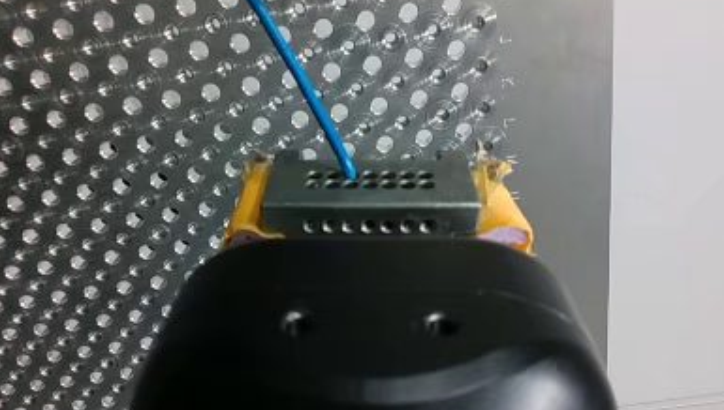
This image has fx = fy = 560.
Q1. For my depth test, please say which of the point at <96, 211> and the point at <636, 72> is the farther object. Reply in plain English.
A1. The farther one is the point at <636, 72>.

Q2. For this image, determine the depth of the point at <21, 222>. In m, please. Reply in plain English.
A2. Roughly 0.306m from the viewpoint.

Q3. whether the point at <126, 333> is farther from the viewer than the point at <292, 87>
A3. Yes.

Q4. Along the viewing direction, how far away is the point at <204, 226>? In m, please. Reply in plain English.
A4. The point at <204, 226> sits about 0.307m away.

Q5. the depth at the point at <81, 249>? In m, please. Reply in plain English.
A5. Roughly 0.313m.

